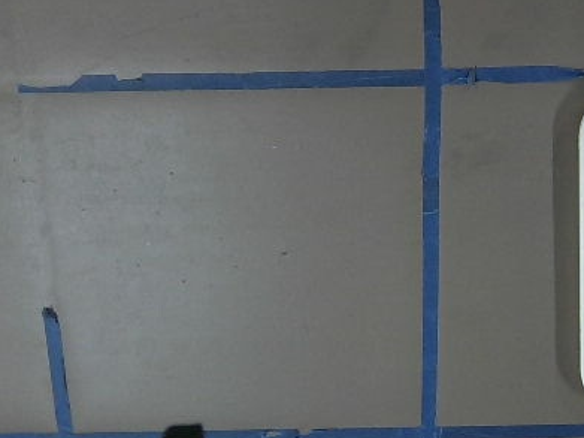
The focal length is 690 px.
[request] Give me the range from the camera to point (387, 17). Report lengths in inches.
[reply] 15.8 inches
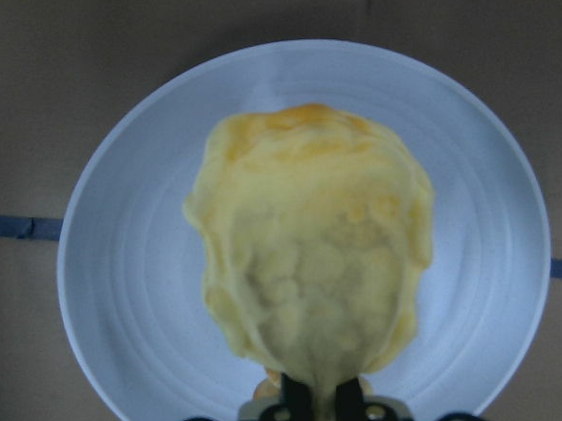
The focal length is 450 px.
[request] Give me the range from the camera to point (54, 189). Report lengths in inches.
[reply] 7.6 inches
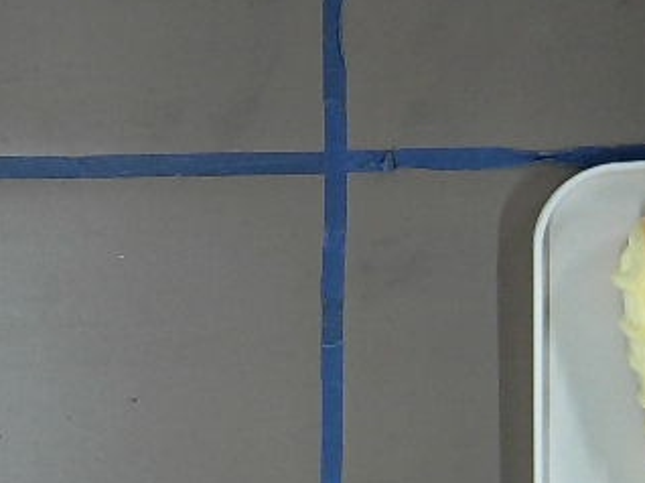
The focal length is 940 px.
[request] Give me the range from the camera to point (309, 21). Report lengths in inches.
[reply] 16.4 inches
